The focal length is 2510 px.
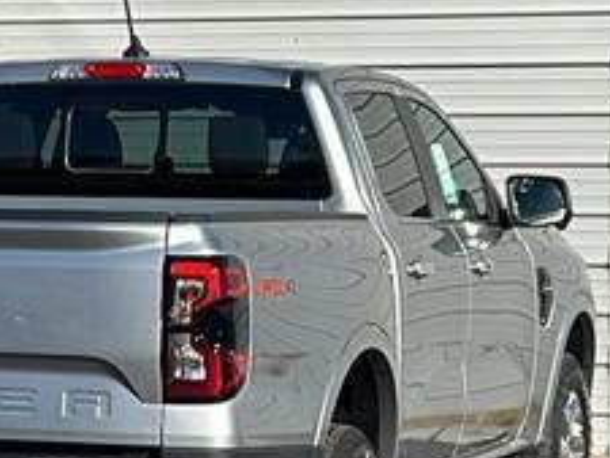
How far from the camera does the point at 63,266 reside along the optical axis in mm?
6764

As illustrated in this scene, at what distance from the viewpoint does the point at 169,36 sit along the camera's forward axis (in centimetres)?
1401

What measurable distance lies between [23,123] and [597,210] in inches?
210

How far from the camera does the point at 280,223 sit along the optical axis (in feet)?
23.5

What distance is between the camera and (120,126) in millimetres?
8586

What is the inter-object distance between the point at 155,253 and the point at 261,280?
323mm

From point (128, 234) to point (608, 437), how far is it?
7054 mm

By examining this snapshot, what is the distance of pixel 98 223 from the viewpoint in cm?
677

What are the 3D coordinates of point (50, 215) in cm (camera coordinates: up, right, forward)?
(4, -70, 693)

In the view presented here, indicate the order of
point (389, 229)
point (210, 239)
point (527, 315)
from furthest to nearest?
point (527, 315)
point (389, 229)
point (210, 239)

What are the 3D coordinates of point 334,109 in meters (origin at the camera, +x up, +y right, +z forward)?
(0.40, 0.10, 8.46)

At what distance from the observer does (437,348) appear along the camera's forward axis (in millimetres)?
8623

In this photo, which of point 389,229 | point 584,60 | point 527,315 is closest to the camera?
point 389,229

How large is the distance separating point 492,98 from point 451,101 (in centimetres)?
22

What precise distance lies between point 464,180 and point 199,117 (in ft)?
4.99

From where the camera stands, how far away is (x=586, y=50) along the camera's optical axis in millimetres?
13345

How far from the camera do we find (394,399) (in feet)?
26.3

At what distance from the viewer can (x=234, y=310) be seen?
6734 mm

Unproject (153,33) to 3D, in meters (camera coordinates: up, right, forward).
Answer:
(1.09, -0.85, 14.04)

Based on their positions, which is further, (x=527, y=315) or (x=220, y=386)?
(x=527, y=315)

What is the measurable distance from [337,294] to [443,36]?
6241 mm

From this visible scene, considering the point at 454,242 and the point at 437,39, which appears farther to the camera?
the point at 437,39

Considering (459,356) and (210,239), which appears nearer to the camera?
(210,239)
